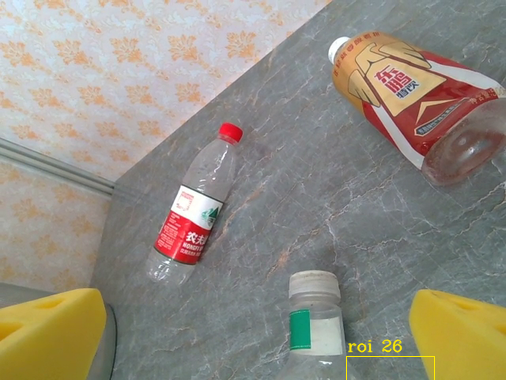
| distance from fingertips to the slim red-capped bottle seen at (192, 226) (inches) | 11.9 |
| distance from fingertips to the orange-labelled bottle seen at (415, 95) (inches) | 7.5 |
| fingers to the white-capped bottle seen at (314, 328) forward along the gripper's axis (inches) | 3.3 |
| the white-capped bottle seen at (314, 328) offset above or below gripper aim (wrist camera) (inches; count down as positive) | +4.5 |
